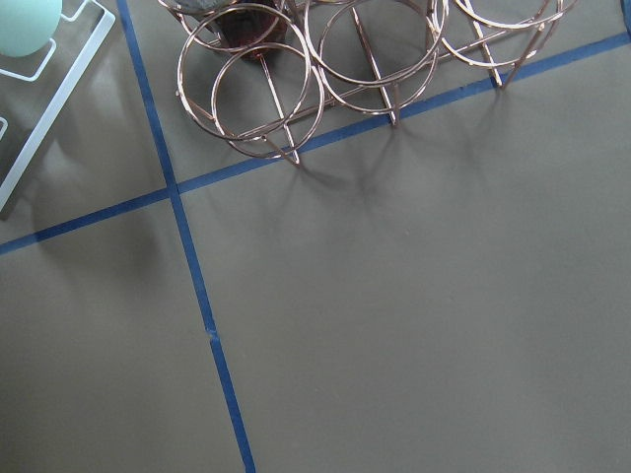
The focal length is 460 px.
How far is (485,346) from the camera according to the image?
371mm

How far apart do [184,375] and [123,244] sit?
133 mm

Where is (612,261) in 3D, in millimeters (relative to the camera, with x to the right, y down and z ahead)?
(231, 18, 356)

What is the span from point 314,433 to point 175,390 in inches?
5.12

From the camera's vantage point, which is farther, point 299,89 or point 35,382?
point 35,382

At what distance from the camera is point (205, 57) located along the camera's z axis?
0.414 m

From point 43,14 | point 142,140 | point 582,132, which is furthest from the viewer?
point 142,140

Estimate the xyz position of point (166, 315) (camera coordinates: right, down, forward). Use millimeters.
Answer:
(-136, 70, 418)

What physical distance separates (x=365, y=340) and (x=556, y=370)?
5.98 inches

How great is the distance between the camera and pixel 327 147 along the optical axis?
0.395 m

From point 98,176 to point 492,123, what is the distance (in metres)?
0.355

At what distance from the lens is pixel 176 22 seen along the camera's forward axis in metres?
0.419

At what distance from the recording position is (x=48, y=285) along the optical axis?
43.8 cm

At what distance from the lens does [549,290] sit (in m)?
0.364

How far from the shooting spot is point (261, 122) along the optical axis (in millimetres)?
405

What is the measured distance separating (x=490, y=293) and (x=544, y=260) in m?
0.049

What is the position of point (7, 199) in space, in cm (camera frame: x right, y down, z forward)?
(-30.1, -3.9, 44.6)

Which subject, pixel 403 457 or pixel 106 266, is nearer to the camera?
pixel 403 457

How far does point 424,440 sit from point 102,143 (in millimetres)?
391

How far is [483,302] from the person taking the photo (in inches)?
14.64

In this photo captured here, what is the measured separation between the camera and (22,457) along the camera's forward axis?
44.1cm

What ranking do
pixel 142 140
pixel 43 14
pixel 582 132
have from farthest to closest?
pixel 142 140 > pixel 582 132 > pixel 43 14

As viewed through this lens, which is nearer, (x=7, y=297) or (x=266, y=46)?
(x=266, y=46)
